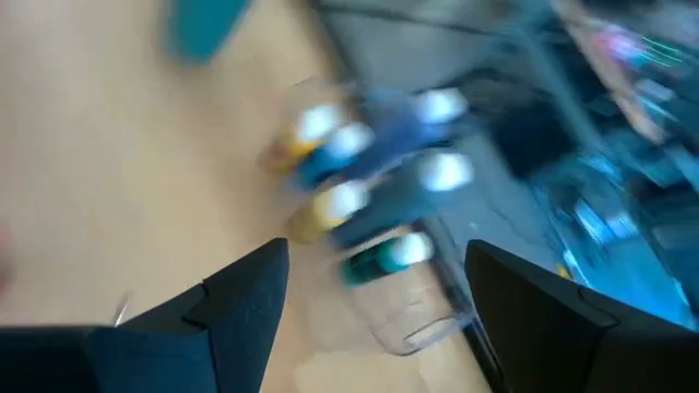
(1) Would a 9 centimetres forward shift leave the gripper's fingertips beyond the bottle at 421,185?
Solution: no
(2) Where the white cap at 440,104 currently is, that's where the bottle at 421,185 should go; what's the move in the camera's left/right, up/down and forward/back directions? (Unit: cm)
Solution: right 2.6 centimetres / up 7.8 centimetres / forward 3.3 centimetres
